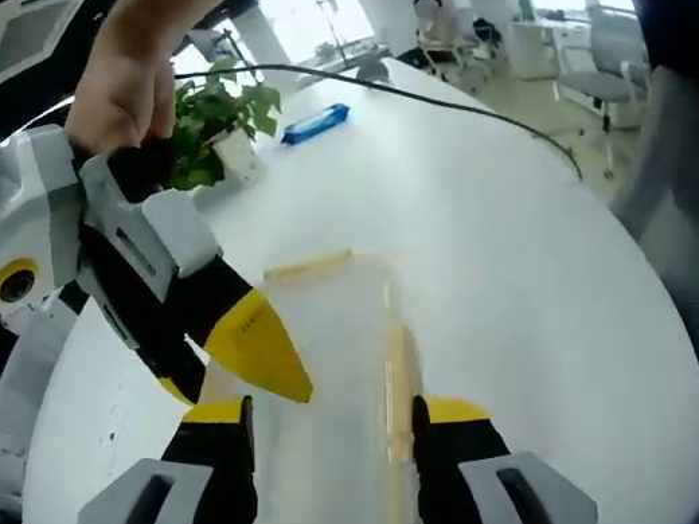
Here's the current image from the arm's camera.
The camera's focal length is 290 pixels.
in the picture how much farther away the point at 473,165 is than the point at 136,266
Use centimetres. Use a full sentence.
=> Depth-wise, the point at 473,165 exceeds the point at 136,266 by 22.0 cm.
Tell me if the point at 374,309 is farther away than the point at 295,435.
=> yes
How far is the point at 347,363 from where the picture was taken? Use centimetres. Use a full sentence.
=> The depth of the point at 347,363 is 19.8 cm.
